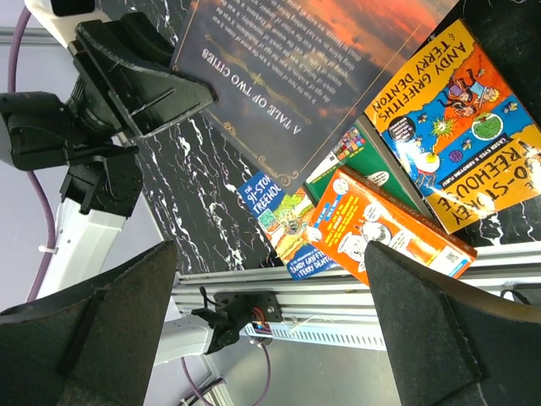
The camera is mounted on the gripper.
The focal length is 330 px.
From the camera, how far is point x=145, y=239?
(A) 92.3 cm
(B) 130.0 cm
A

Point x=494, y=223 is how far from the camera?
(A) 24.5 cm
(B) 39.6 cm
B

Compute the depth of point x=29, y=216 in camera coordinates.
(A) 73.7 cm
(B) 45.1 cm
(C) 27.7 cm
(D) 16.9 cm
A

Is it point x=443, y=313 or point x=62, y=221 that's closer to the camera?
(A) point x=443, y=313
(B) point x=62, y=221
A

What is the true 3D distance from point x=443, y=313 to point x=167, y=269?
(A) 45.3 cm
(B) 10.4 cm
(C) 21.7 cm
B

